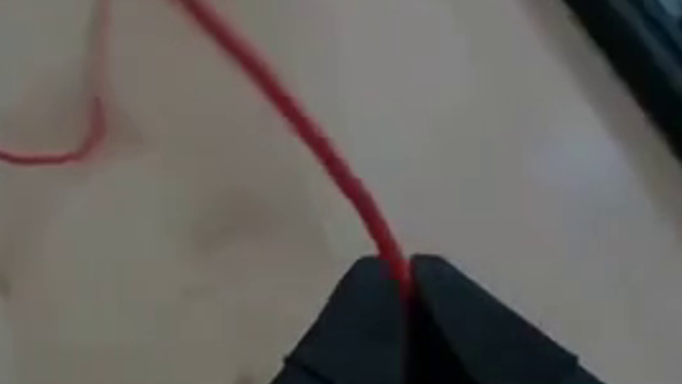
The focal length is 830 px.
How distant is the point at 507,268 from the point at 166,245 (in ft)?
0.321

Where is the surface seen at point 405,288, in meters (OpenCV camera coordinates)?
(0.007, 0.011, 0.093)

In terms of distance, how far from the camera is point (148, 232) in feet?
0.755

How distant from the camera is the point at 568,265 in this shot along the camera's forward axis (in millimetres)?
248

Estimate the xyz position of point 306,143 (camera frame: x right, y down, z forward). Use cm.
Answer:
(-1.1, -1.5, 25.9)

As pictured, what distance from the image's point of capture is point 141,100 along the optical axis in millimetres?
260

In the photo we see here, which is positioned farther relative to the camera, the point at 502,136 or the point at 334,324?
the point at 502,136

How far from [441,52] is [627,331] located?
0.385 ft

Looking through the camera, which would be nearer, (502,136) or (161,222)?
(161,222)

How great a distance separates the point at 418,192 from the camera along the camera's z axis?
0.838ft

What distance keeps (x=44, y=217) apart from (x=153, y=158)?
0.036 metres

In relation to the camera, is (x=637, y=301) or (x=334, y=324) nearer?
(x=334, y=324)

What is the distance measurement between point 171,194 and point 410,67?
100 millimetres

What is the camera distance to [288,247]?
235 millimetres

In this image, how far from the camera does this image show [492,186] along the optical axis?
0.859 feet

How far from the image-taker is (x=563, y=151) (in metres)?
0.277

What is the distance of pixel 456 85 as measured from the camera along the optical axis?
28.8 centimetres

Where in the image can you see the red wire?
[260,69]
